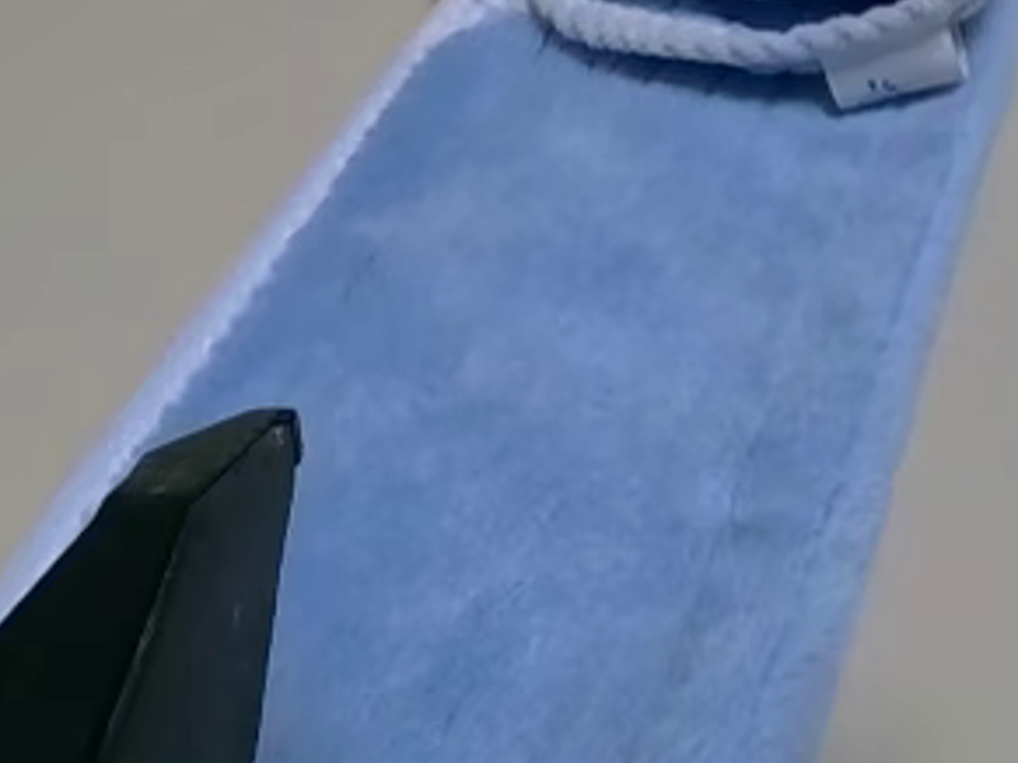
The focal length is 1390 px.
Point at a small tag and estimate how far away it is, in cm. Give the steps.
Location: (932, 61)
Edges: (831, 85), (963, 50)
Size in the image = sqrt((963 - 831)**2 + (85 - 50)**2) = 137 px
Physical size ~ 2.6 cm
Depth = focal length * physical size / size in the image = 1390 * 2.6 / 137 = 26.4 cm
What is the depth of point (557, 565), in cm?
20.6
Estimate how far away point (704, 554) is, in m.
0.207
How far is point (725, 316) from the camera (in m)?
0.238
